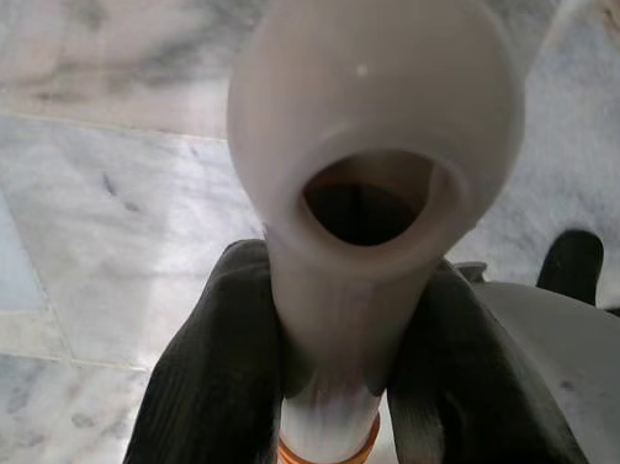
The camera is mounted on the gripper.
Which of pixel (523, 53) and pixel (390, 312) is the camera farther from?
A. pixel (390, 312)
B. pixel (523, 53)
B. pixel (523, 53)
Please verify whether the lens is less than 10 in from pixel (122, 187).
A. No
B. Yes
A. No
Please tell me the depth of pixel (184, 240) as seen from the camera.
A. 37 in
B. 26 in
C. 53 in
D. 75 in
B. 26 in
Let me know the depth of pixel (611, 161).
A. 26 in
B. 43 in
A. 26 in
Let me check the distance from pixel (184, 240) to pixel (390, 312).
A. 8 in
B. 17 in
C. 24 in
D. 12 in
C. 24 in
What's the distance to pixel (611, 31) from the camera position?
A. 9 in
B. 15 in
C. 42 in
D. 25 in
D. 25 in
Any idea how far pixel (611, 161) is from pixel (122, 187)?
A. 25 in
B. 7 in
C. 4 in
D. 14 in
A. 25 in
